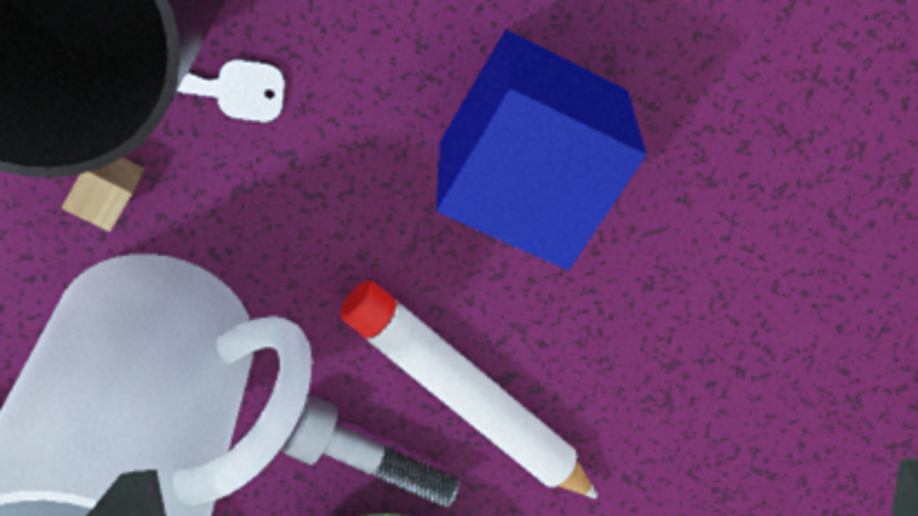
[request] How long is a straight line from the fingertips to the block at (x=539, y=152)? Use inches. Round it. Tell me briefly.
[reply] Close to 9 in.
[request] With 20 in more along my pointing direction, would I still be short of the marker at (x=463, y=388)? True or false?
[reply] false
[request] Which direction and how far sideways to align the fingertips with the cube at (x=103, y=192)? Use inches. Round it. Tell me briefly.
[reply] About 5 in left.
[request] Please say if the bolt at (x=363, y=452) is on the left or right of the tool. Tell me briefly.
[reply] The answer is left.
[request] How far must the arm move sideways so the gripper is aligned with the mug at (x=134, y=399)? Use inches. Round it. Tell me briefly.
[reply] About 4 in left.
